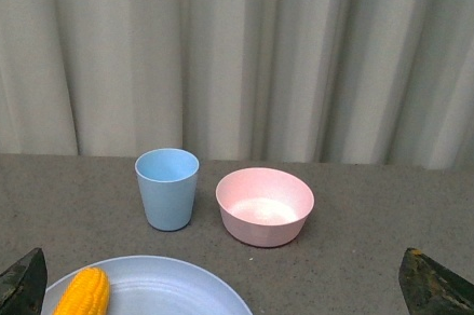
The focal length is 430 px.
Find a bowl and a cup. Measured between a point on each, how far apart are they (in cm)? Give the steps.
Bowl: pixel (267, 203), depth: about 57.6 cm
Cup: pixel (165, 170), depth: about 55.9 cm
Difference across the image: about 14.2 cm
Depth difference = 57.6 - 55.9 = 1.7 cm
Distance = sqrt(difference across the image^2 + depth difference^2) = sqrt(14.2^2 + 1.7^2) = 14.3 cm
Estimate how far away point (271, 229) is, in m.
0.487
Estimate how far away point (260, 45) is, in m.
0.619
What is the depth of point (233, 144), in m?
0.686
